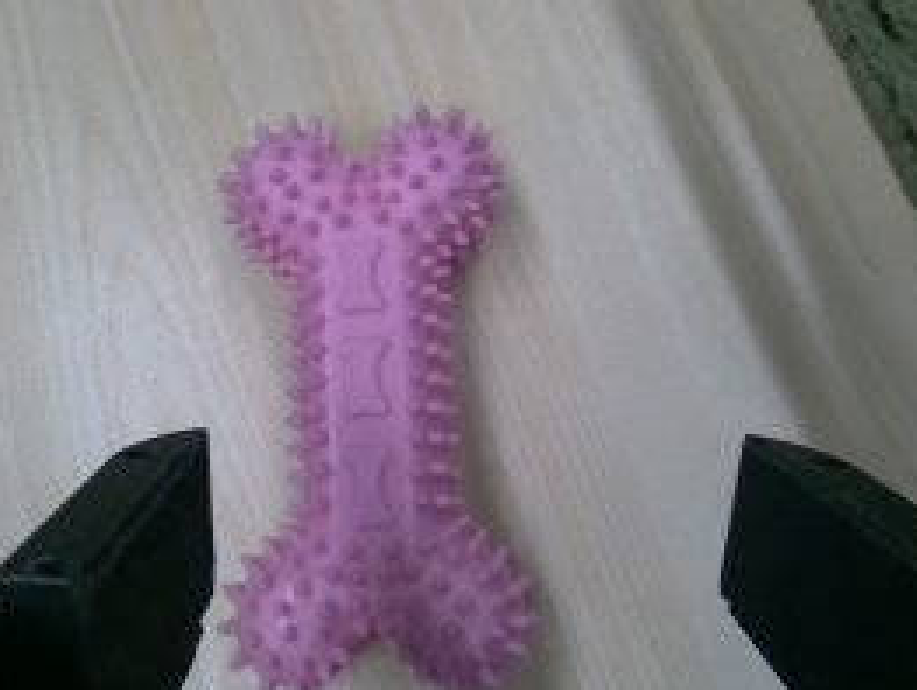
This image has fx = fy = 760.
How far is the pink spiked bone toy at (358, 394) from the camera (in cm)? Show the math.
Physical span ≈ 9.6 cm
Opposite edges: (339, 151), (378, 633)
Span in the image = √((378 - 339)² + (633 - 151)²) = 484 px
Distance = focal length · physical span / span in the image = 760 · 9.6 / 484 = 15.1 cm
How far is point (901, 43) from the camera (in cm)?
16.0
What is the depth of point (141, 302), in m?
0.181
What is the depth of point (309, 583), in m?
0.137
